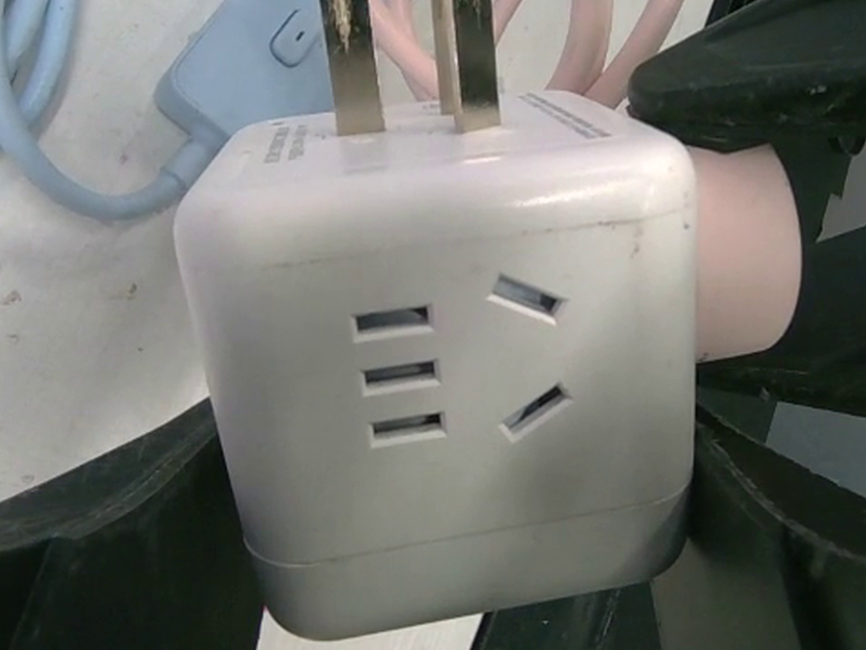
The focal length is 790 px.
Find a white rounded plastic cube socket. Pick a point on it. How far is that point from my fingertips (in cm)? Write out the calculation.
Where the fingertips would meet: pixel (462, 382), depth: about 14.9 cm
White rounded plastic cube socket: pixel (443, 275), depth: about 8.0 cm
Forward = object depth - fingertip depth = 8.0 - 14.9 = -6.9 cm
Right of the fingertips: about 0.0 cm
Down from the fingertips: about -1.9 cm
Distance = sqrt(forward^2 + right^2 + down^2) = sqrt((-6.9)^2 + 0.0^2 + (-1.9)^2) = 7.2 cm
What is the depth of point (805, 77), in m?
0.091
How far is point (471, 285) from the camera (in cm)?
8.1
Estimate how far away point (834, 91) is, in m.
0.089
